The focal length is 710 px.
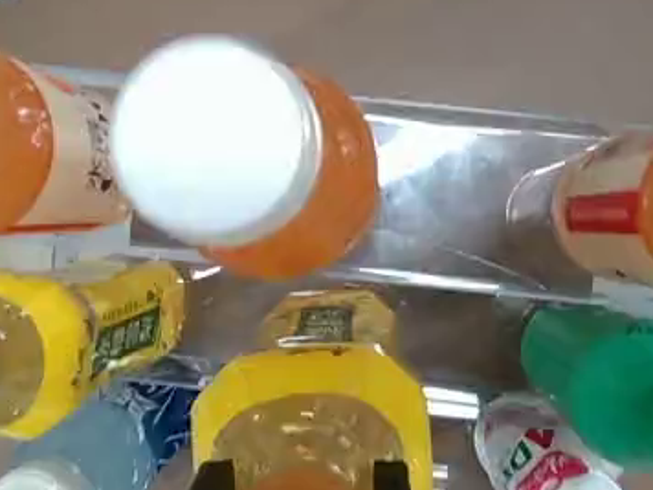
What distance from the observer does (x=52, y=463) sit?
317 millimetres

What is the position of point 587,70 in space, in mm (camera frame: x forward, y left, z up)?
(498, -186, 124)

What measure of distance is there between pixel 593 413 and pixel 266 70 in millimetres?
225

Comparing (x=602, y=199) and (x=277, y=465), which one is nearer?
(x=277, y=465)

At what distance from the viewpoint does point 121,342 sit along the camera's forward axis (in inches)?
12.97

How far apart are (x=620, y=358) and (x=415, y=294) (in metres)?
0.17

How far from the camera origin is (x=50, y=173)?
9.05 inches

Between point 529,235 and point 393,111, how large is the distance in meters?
0.08

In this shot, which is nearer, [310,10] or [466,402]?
[466,402]

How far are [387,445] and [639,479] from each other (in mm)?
427

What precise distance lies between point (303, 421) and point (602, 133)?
221 millimetres

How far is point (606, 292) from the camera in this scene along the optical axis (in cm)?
31.4

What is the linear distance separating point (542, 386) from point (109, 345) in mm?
215

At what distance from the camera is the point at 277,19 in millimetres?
511

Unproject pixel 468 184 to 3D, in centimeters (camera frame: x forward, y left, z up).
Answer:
(31.9, -6.4, 2.7)

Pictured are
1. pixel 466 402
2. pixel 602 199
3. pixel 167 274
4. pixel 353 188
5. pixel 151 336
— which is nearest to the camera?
pixel 353 188

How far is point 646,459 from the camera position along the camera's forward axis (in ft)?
0.88

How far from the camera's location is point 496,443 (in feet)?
1.44

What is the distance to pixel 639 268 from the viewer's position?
23.8 cm

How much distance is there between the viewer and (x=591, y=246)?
0.27m

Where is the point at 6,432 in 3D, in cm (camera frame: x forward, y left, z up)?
(26.1, 11.6, -6.8)

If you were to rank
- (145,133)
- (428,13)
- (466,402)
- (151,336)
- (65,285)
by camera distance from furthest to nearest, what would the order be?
(428,13) > (466,402) > (151,336) > (65,285) > (145,133)

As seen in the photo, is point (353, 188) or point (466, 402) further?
point (466, 402)
